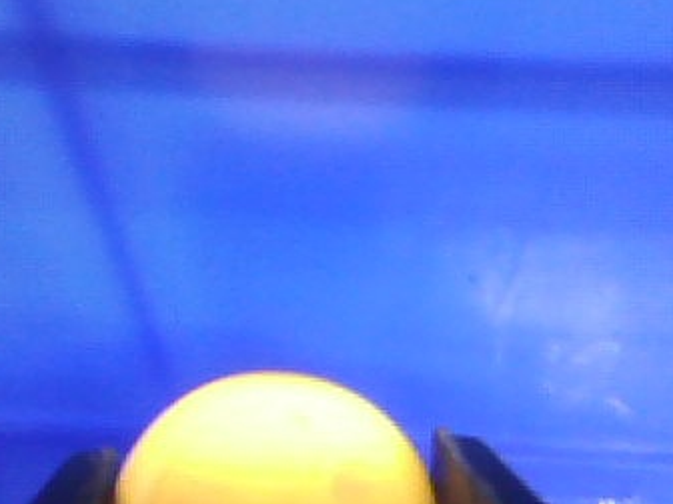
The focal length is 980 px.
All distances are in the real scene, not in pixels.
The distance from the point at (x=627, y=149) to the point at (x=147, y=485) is 0.056 metres.
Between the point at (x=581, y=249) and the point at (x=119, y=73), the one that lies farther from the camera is the point at (x=581, y=249).
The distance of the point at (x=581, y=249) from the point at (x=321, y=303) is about 0.030 metres.
